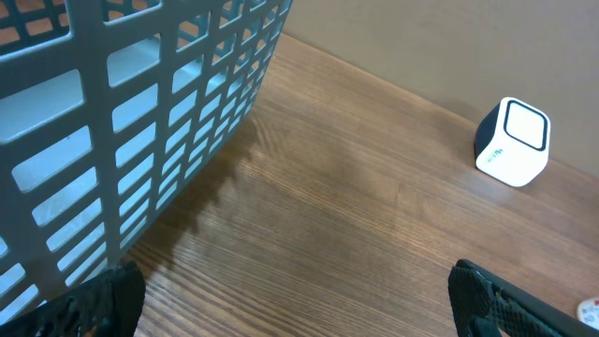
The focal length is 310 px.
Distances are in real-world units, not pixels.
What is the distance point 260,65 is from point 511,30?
0.466 meters

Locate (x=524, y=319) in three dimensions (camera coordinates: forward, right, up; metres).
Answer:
(0.065, 0.049, -0.033)

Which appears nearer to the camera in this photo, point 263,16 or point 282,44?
point 263,16

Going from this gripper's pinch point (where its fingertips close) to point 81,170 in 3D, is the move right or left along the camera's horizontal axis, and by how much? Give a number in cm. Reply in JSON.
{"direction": "left", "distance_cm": 8.1}

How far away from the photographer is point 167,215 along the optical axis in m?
0.280

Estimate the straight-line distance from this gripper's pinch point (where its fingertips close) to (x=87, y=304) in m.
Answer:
0.055

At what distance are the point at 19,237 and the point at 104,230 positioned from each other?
6.0cm

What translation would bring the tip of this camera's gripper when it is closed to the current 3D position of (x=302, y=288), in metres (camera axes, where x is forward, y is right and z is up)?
(0.178, 0.003, -0.074)

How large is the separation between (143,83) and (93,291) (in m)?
0.080

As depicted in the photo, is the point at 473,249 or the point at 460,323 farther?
the point at 473,249

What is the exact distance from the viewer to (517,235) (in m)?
0.415

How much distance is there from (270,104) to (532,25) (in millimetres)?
446

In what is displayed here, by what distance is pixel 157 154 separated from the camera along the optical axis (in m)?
0.167

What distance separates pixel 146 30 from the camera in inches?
4.14

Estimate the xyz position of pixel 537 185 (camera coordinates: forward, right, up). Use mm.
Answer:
(521, 411, -29)

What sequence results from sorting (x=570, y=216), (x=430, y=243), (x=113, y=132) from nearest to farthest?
1. (x=113, y=132)
2. (x=430, y=243)
3. (x=570, y=216)

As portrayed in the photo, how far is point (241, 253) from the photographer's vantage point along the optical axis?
0.913 feet

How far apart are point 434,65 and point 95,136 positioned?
598 mm

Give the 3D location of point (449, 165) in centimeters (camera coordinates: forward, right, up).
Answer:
(47.9, 23.6, 0.6)

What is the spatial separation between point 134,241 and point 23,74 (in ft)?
0.582

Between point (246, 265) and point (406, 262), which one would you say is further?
point (406, 262)

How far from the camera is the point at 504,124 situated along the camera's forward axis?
47.6 cm

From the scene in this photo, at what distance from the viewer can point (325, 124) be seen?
451 millimetres

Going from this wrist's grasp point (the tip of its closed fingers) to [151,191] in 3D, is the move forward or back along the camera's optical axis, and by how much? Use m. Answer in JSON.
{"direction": "forward", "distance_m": 0.099}

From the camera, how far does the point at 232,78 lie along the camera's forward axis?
0.221 meters

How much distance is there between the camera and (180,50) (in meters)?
0.133

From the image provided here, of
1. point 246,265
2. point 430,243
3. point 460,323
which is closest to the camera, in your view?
point 460,323
